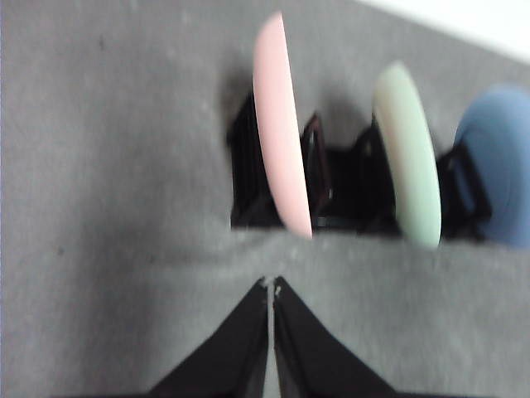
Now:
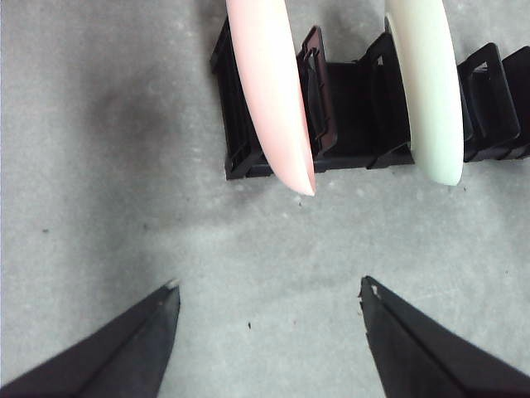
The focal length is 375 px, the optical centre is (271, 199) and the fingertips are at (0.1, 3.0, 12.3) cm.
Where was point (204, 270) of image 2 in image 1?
[202, 306]
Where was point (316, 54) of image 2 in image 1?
[316, 135]
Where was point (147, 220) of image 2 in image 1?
[155, 255]
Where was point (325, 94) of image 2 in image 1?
[323, 162]
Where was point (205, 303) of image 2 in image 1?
[199, 337]
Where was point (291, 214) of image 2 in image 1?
[286, 265]
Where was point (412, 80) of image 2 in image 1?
[396, 157]
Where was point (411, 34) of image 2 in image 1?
[395, 122]
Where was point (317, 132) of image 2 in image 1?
[314, 196]
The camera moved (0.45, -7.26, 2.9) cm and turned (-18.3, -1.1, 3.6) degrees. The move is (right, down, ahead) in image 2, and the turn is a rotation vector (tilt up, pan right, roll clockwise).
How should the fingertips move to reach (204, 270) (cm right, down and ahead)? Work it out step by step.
Match in image 1: (202, 306)
Lens distortion: small
Without the rotation = (202, 306) rotated by (18.3, 1.1, -3.6) degrees = (215, 187)
Parallax in y = 187 − 270 = -83 px
Pixels from centre = 187 − 199 = -12 px
Depth = (focal length × move down − pixels from centre × move ahead) / parallax = (375 × (-7.26) − (-12) × 2.9) / (-83) = (-2722.5 − (-34.8)) / (-83) = -2687.7 / (-83) = 32.4 cm
Right of the camera = (x − centre x) × depth / focal length = (204 − 271) × 32.4 / 375 = -5.8 cm
Down from the camera = (y − centre y) × depth / focal length = (270 − 199) × 32.4 / 375 = 6.1 cm
Offset = (right, down, depth) − fingertips = (-5.8, 6.1, 32.4) − (0.1, 3.0, 12.3) = (-5.9, 3.1, 20.1) cm
Would the fingertips close on that exact spot? no
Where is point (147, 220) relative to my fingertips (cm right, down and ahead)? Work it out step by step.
Match in image 1: (155, 255)
Lens distortion: small
Without the rotation = (155, 255) rotated by (18.3, 1.1, -3.6) degrees = (163, 141)
Parallax in y = 141 − 220 = -79 px
Pixels from centre = 141 − 199 = -58 px
Depth = (focal length × move down − pixels from centre × move ahead) / parallax = (375 × (-7.26) − (-58) × 2.9) / (-79) = (-2722.5 − (-168.2)) / (-79) = -2554.3 / (-79) = 32.3 cm
Right of the camera = (x − centre x) × depth / focal length = (147 − 271) × 32.3 / 375 = -10.7 cm
Down from the camera = (y − centre y) × depth / focal length = (220 − 199) × 32.3 / 375 = 1.8 cm
Offset = (right, down, depth) − fingertips = (-10.7, 1.8, 32.3) − (0.1, 3.0, 12.3) = (-10.8, -1.2, 20.0) cm
Would the fingertips close on that exact spot? no
